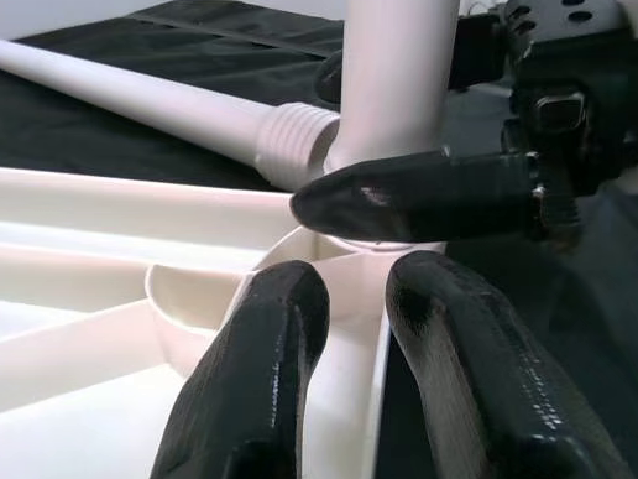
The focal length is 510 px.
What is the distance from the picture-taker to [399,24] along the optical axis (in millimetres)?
149

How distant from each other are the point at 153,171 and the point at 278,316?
0.226 m

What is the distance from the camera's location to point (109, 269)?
0.189 m

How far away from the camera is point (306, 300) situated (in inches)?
3.33

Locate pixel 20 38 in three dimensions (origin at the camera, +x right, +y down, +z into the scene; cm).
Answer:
(-28.0, -18.8, 45.7)

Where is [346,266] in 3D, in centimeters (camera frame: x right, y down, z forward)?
(1.0, 1.1, 18.7)

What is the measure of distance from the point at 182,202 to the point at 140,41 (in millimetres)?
328

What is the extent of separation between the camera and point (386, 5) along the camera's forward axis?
147 millimetres

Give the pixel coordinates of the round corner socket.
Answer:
(191,297)

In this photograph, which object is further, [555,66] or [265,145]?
[265,145]

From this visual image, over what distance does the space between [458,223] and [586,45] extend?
55 mm

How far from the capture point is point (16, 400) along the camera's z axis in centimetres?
16.8

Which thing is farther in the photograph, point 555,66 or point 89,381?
point 89,381

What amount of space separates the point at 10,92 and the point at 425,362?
40.3cm

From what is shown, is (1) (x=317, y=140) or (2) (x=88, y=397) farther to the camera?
(1) (x=317, y=140)

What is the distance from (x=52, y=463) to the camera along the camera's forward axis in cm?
14.0

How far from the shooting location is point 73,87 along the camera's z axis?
32.4 centimetres

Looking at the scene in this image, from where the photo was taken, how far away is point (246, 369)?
0.062 metres
